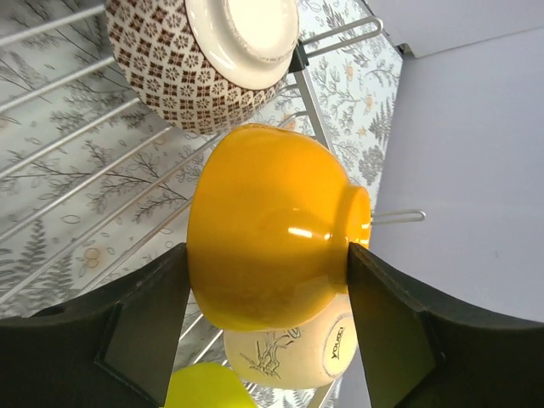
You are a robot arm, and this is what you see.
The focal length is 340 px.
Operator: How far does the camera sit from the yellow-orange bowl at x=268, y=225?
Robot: About 5 inches
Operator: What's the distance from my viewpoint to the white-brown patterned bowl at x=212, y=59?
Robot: About 7 inches
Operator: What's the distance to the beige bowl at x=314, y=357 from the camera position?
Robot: About 9 inches
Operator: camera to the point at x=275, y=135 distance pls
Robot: About 6 inches
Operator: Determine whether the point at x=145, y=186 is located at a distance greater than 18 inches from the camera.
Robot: No
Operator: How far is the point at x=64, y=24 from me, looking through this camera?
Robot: About 8 inches
